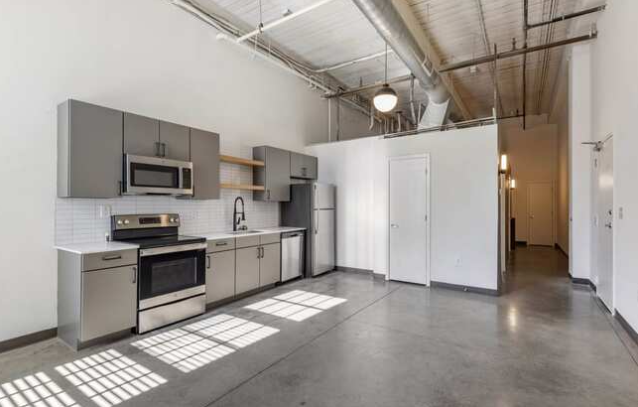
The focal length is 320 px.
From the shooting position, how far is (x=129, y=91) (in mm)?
3753

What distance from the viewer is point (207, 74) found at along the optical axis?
465 centimetres

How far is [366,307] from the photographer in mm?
4171

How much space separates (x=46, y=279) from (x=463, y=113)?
8.50 metres

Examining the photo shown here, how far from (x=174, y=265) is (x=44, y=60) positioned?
240cm

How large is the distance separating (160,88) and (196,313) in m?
2.83

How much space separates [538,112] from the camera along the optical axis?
33.4 feet

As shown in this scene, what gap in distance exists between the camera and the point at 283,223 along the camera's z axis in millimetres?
6028

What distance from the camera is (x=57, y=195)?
10.5ft

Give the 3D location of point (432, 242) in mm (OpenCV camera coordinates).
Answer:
(1827, 633, 5188)

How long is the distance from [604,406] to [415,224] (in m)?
3.38

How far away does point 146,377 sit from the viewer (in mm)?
2484

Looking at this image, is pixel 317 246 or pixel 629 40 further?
pixel 317 246

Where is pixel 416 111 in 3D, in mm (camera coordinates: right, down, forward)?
(2783, -2628, 9193)

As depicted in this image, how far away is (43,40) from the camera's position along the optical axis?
123 inches

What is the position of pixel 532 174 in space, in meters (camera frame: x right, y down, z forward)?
(6.94, -0.95, 10.46)

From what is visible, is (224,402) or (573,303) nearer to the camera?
(224,402)

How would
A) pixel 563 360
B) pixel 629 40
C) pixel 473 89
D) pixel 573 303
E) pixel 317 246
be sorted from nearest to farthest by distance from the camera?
pixel 563 360 → pixel 629 40 → pixel 573 303 → pixel 317 246 → pixel 473 89

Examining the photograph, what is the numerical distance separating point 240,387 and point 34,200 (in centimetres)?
267

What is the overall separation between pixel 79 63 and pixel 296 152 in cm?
357

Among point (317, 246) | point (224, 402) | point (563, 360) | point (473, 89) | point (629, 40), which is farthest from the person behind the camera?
point (473, 89)

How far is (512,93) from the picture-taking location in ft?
26.9
